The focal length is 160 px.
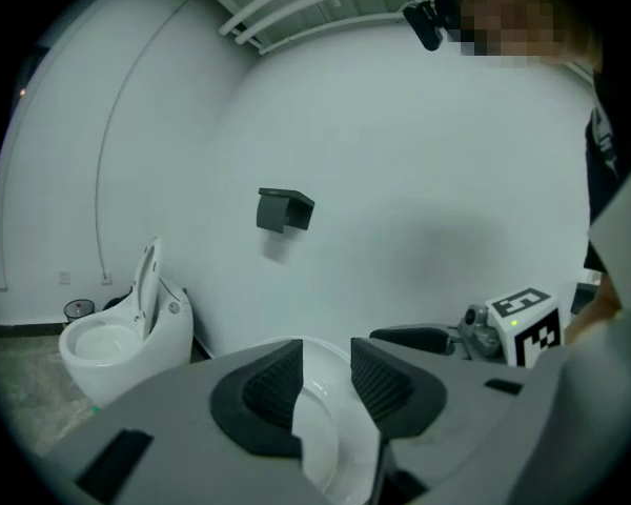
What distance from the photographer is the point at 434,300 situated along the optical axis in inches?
14.00

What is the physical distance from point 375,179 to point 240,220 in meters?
0.612

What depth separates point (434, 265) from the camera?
362 millimetres

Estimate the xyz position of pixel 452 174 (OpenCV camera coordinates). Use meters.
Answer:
(0.391, -0.232, 0.342)

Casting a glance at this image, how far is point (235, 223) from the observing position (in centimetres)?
73.7

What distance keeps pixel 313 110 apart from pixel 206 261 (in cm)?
97.2

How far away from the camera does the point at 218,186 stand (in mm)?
848

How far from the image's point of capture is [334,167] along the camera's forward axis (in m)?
0.510

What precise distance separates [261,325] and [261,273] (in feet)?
0.759

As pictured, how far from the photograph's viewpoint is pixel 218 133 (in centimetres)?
95.8

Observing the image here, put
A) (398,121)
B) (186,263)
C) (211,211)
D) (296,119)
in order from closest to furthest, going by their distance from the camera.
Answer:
(398,121) → (296,119) → (211,211) → (186,263)

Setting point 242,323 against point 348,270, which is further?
point 242,323

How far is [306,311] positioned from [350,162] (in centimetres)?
53.4

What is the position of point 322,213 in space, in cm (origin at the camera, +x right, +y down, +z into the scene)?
(2.2, -13.3, 52.4)

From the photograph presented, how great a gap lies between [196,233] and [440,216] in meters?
1.294

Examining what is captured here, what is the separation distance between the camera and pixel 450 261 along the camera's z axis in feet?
1.125

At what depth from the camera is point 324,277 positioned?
1.673 feet

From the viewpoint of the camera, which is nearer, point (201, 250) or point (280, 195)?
point (280, 195)

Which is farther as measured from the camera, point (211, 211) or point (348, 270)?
point (211, 211)

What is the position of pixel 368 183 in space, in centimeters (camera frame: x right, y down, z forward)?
(16.3, -21.6, 45.7)

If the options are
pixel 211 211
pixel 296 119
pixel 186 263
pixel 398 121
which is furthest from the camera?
pixel 186 263

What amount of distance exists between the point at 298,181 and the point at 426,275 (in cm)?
53.5

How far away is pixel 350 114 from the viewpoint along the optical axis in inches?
19.38
